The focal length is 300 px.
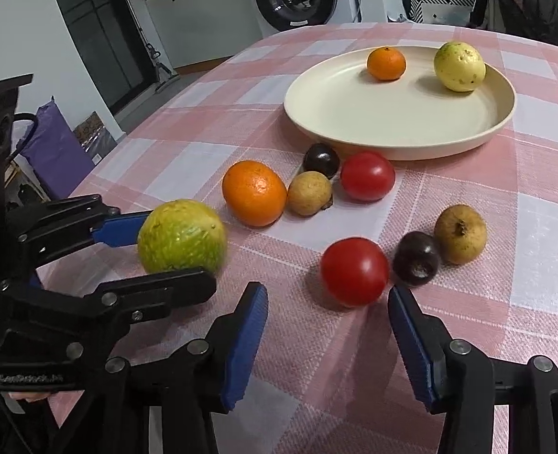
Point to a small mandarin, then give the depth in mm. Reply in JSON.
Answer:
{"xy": [386, 64], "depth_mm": 238}

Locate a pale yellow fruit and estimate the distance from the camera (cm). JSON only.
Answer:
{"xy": [460, 66], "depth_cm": 18.3}

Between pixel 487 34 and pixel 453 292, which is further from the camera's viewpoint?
pixel 487 34

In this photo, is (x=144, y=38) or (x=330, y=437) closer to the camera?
(x=330, y=437)

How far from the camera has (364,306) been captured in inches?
4.90

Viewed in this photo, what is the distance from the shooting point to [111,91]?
198.1 cm

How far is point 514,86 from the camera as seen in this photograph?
20.4 centimetres

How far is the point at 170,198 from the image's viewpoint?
9.61 inches

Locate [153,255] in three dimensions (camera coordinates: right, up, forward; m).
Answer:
(-0.064, -0.015, 0.138)

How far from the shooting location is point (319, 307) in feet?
0.459

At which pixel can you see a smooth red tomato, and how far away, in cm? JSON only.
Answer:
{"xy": [355, 271], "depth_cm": 11.9}

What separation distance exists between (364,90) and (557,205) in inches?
7.94

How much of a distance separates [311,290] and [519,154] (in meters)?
0.174

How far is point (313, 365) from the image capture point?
4.82 inches

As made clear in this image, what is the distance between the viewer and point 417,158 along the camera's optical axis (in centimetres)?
16.1

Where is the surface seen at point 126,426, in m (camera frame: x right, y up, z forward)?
(-0.039, -0.048, 0.052)

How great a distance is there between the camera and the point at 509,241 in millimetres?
122

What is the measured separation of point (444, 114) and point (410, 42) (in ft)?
0.730

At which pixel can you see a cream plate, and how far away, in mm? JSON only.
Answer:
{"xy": [346, 118], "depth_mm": 231}

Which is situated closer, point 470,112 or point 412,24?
point 470,112

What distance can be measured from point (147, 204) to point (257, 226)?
4.96 inches
